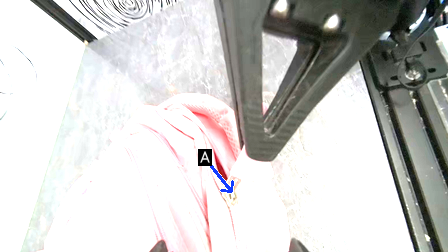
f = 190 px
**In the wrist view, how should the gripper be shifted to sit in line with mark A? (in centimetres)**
Right 0.3 cm / up 0.4 cm

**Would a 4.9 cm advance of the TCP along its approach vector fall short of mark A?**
No

